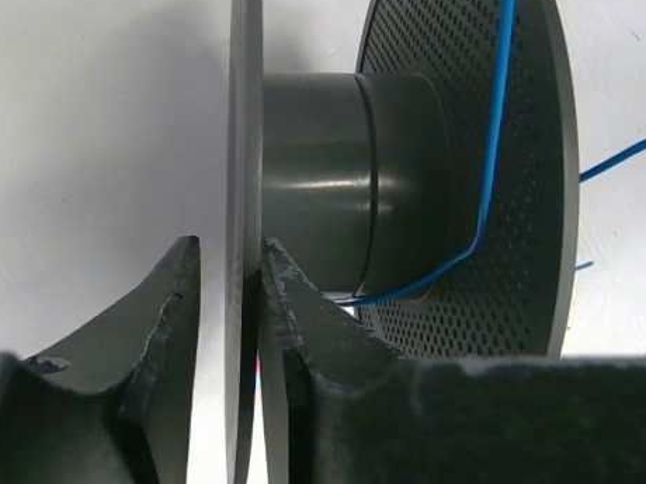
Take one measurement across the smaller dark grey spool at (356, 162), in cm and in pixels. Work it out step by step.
Real size ≈ 7.4 cm
Edges: (356, 75), (356, 293)
Size in the image = 293 - 75 = 218 px
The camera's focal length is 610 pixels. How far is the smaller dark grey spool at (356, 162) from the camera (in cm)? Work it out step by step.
Distance from the camera = focal length × real size / size in the image = 610 × 7.4 / 218 = 20.7 cm
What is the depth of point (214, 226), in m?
0.315
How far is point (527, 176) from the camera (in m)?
0.152
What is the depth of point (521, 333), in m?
0.150
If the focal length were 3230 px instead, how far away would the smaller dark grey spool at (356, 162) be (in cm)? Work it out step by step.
Distance from the camera = focal length × real size / size in the image = 3230 × 7.4 / 218 = 109.6 cm
